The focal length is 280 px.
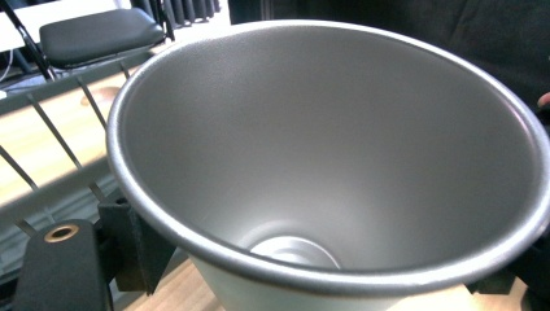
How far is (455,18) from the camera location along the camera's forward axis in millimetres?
1005

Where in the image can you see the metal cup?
(337, 161)

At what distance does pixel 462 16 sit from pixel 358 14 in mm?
395

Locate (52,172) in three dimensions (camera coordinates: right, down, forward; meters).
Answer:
(-0.205, 0.016, 0.257)

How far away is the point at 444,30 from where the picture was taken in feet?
3.436

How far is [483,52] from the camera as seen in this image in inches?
39.38

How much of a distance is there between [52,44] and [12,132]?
790 mm

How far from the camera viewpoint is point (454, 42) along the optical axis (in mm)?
1044

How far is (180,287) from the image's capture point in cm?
18.1

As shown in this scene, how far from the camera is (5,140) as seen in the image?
292 mm

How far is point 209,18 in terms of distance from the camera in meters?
2.273

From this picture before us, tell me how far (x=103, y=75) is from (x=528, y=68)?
1.244m

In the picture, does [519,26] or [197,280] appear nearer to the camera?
[197,280]

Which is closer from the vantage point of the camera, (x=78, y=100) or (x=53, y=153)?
(x=53, y=153)

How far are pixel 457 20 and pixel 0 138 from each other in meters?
1.271

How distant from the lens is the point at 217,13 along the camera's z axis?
2316 mm

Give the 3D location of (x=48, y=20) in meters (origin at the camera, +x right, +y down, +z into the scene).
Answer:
(-1.070, -0.642, 1.321)

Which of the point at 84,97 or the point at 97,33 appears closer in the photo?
the point at 84,97
